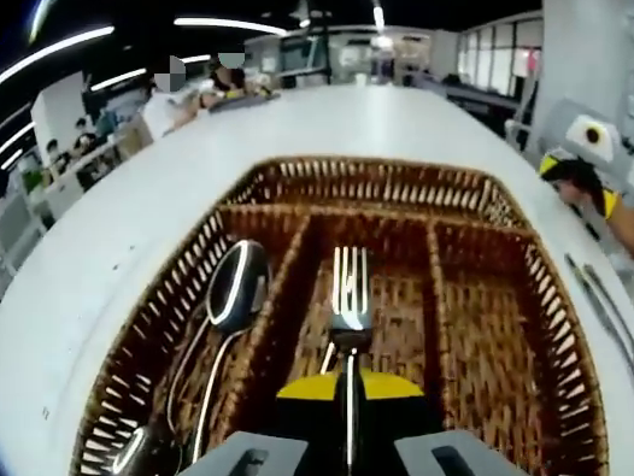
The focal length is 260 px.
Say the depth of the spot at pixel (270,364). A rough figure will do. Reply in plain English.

The camera is 115 mm from the spot at pixel (270,364).

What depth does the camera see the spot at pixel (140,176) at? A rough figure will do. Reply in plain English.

It's 495 mm away.

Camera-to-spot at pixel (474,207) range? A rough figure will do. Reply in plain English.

The depth is 236 mm.

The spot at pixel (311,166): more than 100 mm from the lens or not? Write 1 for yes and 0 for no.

1

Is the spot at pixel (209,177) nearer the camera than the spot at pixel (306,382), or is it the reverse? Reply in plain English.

The spot at pixel (306,382) is closest.

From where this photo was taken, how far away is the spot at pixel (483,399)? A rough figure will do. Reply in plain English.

It's roughly 99 mm from the lens.

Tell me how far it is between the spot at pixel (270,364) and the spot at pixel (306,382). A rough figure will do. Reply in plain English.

Just about 30 mm.

